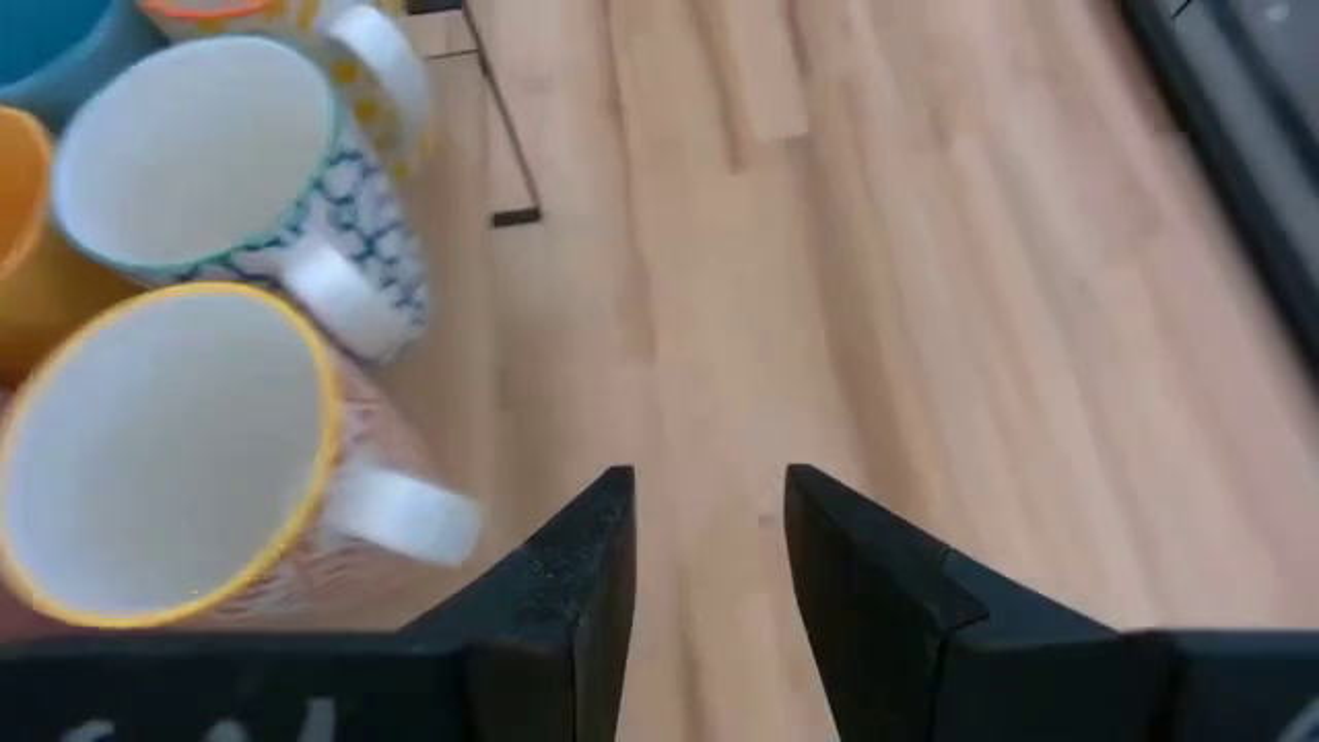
Suppose a caption reads 'the patterned mug at pixel (x=345, y=31) appears on the right side of the yellow-rimmed mug at pixel (x=56, y=287)'. Is the caption in error?
Options: no | yes
-> no
A mislabeled point sits on the handle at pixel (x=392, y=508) although it was supposed to mark the yellow-rimmed mug at pixel (x=56, y=287). Is the mistake an offset to the left or right?
Options: left | right
-> right
Which of the yellow-rimmed mug at pixel (x=56, y=287) or the patterned mug at pixel (x=345, y=31) has the larger y coordinate if y increases upward in the image?
Options: the patterned mug | the yellow-rimmed mug
-> the patterned mug
Which has less clearance from the photo's top edge, the patterned mug at pixel (x=345, y=31) or the handle?
Options: the patterned mug | the handle
-> the patterned mug
Panning which way, right or left, would be sensible if you want the handle centred in the shot?
Options: left | right
-> left
